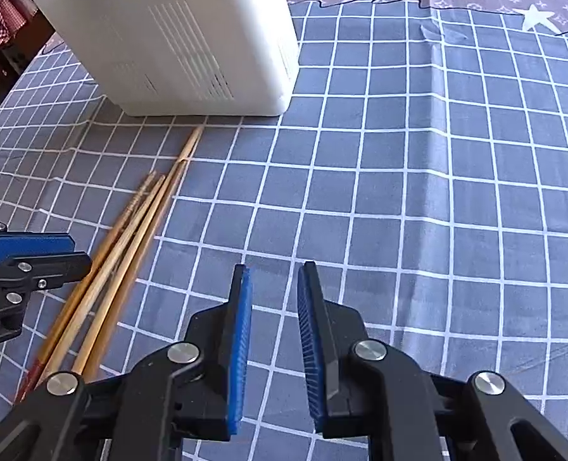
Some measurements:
Input: Give the depth of the spot at pixel (18, 220) relative to the camera. I need it in m. Just the number.
Output: 0.256
Input: How far from the camera would you say the spot at pixel (266, 159) is in m? Just the number.
Output: 0.225
Input: Compare the spot at pixel (405, 2) with the spot at pixel (340, 208): which one is closer to the camera?
Output: spot at pixel (340, 208)
Input: dist the spot at pixel (442, 85) to the spot at pixel (410, 257) in m? Just the number.
Output: 0.115
